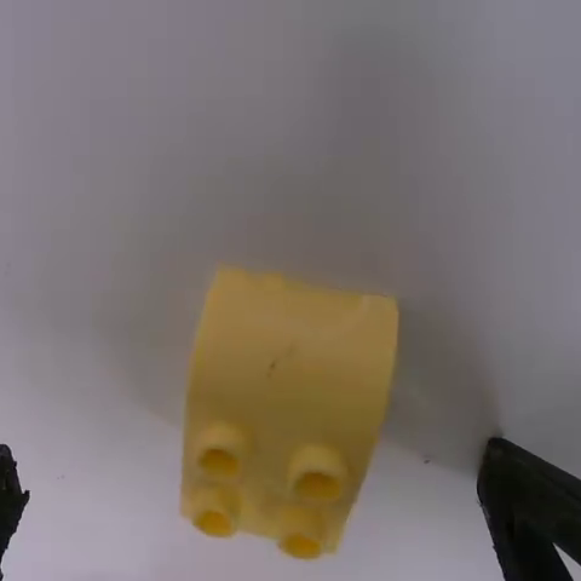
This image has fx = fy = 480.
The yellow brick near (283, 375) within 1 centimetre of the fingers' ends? no
